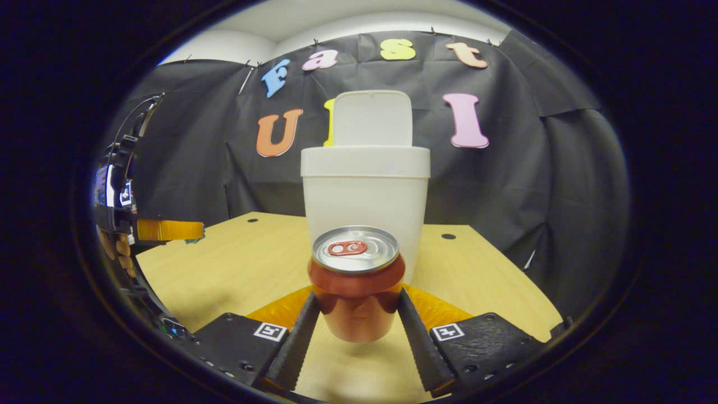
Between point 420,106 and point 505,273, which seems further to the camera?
point 420,106

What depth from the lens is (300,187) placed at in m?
0.841

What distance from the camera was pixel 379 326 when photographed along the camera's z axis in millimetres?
109

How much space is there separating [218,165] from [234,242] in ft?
2.408

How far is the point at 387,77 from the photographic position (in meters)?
0.650

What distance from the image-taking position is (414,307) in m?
0.097

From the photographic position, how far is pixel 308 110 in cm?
77.9

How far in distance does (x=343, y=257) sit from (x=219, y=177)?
1225 mm

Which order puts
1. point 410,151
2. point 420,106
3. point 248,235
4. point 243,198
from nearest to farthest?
point 410,151 < point 248,235 < point 420,106 < point 243,198

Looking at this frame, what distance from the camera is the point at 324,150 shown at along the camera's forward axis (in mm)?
242

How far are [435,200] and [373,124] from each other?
465 mm

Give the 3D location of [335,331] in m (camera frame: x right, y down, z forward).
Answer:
(-0.022, 0.121, 0.117)

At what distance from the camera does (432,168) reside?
676 millimetres

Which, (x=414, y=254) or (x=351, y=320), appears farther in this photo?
(x=414, y=254)

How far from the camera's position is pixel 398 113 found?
1.233 ft

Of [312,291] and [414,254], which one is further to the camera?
[414,254]

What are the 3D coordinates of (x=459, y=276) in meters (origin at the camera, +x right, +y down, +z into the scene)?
(0.239, 0.189, 0.357)

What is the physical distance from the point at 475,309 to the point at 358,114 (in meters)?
0.559

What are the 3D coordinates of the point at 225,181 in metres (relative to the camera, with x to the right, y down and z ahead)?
(-0.893, -0.196, 0.923)

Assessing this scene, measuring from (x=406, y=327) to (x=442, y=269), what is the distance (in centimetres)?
36.6

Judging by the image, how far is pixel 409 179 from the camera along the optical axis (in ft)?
0.789

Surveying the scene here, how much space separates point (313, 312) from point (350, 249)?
0.201 ft

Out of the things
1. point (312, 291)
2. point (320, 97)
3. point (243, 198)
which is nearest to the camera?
point (312, 291)
